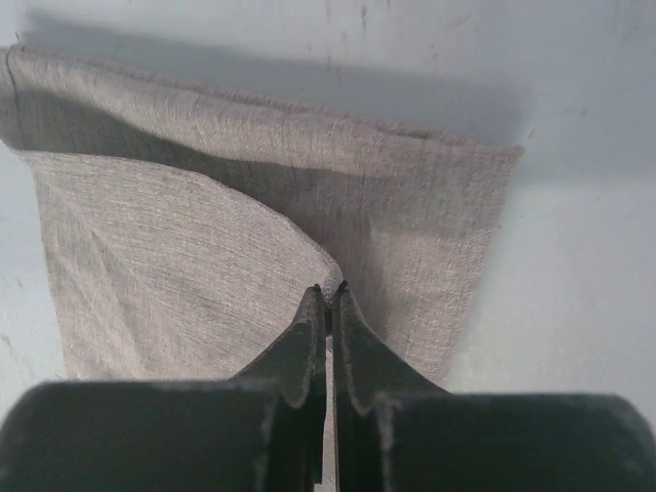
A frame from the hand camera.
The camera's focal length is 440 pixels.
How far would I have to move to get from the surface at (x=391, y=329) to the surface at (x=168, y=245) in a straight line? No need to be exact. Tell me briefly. About 115 mm.
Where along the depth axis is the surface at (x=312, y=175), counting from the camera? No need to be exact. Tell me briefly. It's roughly 177 mm from the lens.
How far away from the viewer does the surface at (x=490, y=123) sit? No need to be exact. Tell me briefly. Depth: 151 mm.
